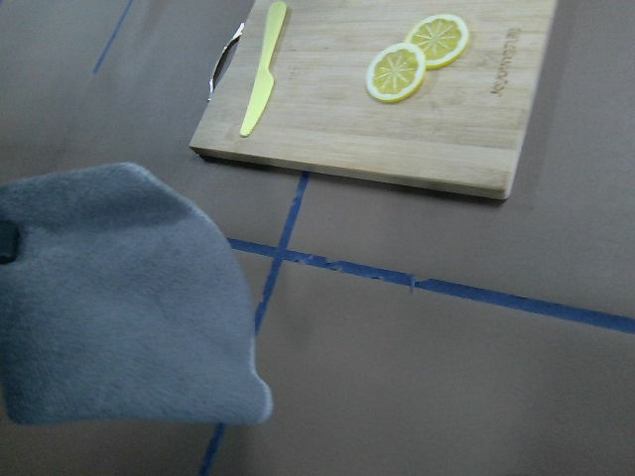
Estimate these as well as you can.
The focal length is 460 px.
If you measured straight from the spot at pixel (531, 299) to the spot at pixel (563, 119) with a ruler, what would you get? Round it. 15 cm.
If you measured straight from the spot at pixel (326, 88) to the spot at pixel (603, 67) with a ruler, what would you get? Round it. 24 cm.
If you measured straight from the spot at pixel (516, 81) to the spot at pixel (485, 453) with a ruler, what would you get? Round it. 29 cm.
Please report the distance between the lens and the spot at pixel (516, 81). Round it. 38 cm.
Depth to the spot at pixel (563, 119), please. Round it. 37 cm.
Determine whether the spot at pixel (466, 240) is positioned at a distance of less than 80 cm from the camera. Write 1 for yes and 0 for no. 1
